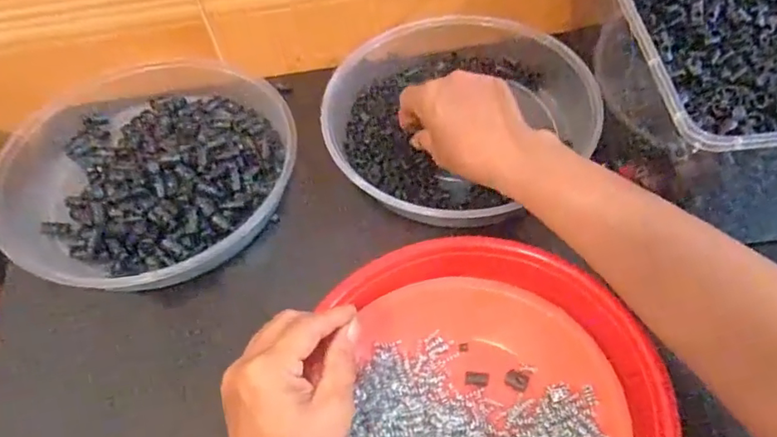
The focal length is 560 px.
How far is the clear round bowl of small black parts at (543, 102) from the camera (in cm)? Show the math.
Edge pixels: (321, 118), (604, 118)
Physical size ≈ 25.1 cm
Size in pixels = 604 − 321 = 283 px
Distance = focal length × physical size / size in pixels = 560 × 25.1 / 283 = 49.7 cm
